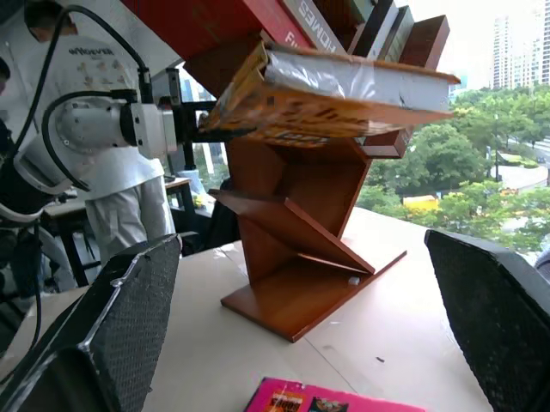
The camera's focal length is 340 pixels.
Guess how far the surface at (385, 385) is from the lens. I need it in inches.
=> 12.7 in.
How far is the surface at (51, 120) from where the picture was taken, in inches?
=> 13.8 in.
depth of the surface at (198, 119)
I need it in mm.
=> 356 mm.
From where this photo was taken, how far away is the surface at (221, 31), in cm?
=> 33.7 cm.
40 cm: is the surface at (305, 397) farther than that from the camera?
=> No.
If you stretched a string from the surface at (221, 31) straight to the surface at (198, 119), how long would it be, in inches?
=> 3.6 in.
